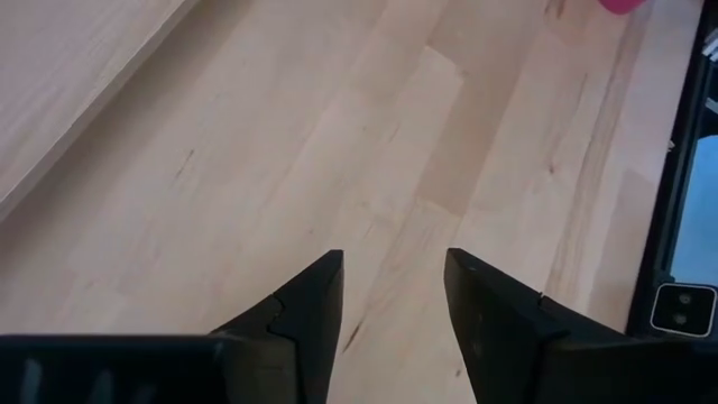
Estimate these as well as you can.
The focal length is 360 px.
> Depth difference? the surface at 423,65 vs. the surface at 149,204. (Unit: millimetres) Tell me briefly.
By about 80 mm.
> Depth difference? the surface at 551,244 vs. the surface at 240,247. (Unit: millimetres) Tell me briefly.
By about 67 mm.
> Depth difference? the surface at 375,21 vs. the surface at 295,227. (Unit: millimetres) Tell me briefly.
By about 54 mm.
